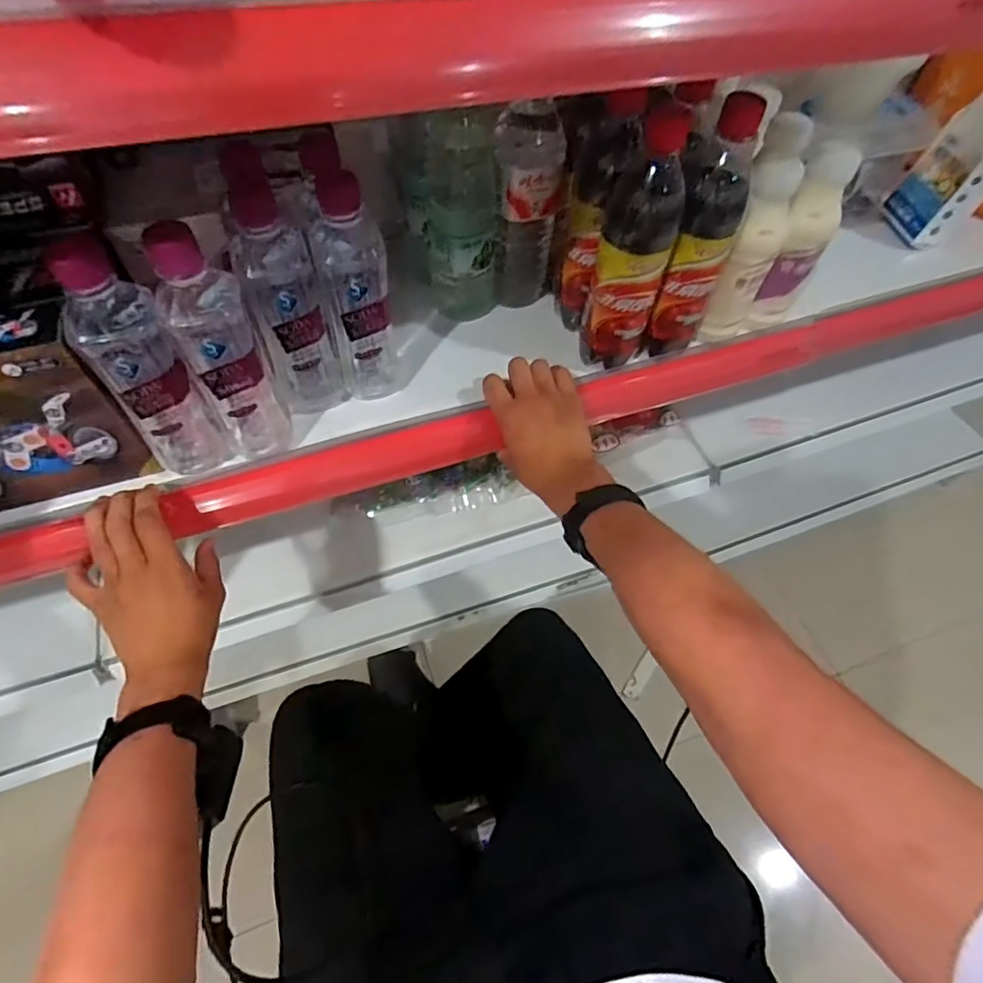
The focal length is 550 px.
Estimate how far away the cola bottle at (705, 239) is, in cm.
49.6
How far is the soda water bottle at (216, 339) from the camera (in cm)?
42.7
